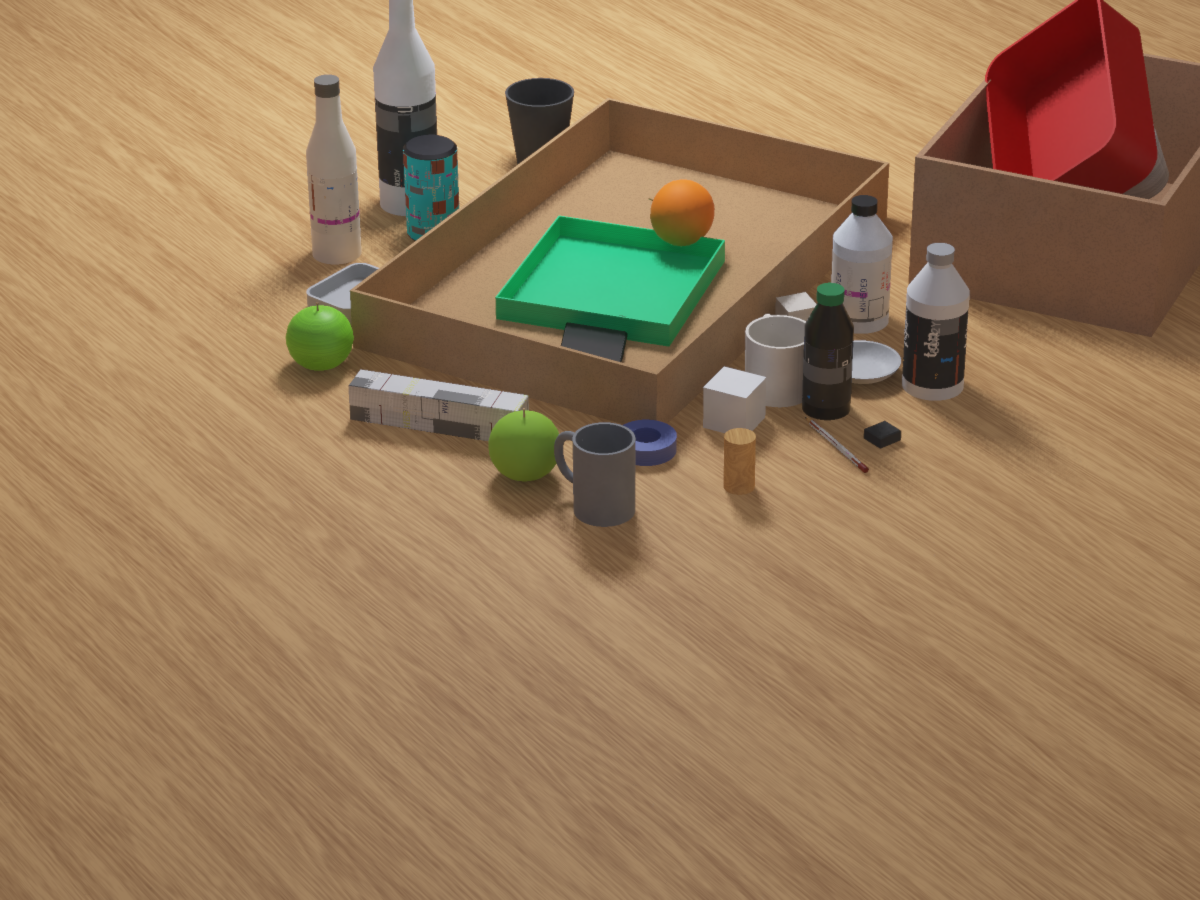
[request] distance from camera to the mug at [600, 473]? Tell me briefly.
[reply] About 3.04 meters.
[request] Estimate the real-world distance between the mug at [600, 473] and the bin at [1074, 101]. Tell me briefly.
[reply] Somewhere around 0.91 meters.
[request] Looking at this photo, what's the depth of pixel [1195, 112]? Tell me briefly.
[reply] Maybe 3.68 meters.
[request] I'd like the distance from the camera to the bin at [1074, 101]. Tell me briefly.
[reply] The camera is 3.58 meters from the bin at [1074, 101].
[request] How far away does the can at [429, 182] sit from the point where this was shot? Tell me briefly.
[reply] Its depth is about 3.57 meters.
